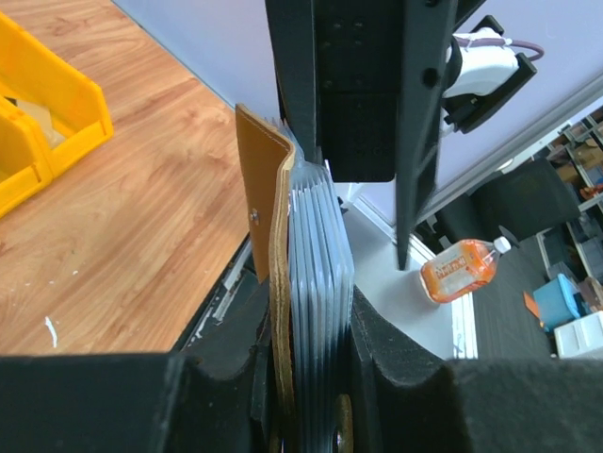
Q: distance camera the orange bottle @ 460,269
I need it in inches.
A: roughly 33.9 inches
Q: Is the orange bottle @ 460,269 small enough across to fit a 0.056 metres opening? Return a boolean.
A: false
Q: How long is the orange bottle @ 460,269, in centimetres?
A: roughly 20.3 centimetres
